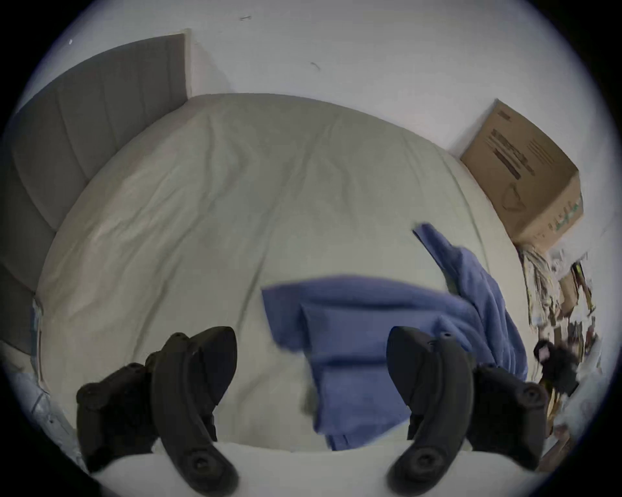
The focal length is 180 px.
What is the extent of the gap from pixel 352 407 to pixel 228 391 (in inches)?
4.95

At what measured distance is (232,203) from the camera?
0.246m

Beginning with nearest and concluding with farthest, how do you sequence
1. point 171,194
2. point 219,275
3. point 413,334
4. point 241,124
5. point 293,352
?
point 413,334 < point 293,352 < point 219,275 < point 171,194 < point 241,124

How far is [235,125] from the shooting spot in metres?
0.384

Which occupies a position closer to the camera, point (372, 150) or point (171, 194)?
point (171, 194)

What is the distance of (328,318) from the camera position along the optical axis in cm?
19.1

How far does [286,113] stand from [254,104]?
145 mm

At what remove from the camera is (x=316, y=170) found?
32.4 centimetres

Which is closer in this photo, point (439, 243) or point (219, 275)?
point (219, 275)

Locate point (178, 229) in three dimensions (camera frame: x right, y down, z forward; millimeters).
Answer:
(-178, -26, 207)

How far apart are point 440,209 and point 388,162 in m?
0.178

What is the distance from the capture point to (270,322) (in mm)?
178

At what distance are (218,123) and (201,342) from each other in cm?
53.7

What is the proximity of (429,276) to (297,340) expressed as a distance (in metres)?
0.223

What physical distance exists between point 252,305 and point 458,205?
1.864 feet

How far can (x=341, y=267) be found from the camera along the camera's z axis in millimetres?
229

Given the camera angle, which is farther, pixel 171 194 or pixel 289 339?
pixel 171 194

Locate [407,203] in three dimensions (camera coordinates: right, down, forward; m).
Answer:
(0.195, -0.094, 0.337)

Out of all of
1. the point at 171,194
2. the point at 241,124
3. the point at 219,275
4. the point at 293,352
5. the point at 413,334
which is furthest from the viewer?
the point at 241,124

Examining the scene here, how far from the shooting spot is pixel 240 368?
0.147 meters

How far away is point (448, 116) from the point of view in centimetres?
59.6

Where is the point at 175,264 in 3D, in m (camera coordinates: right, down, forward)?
(-0.164, 0.019, 0.183)

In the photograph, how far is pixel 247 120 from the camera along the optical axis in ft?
1.336
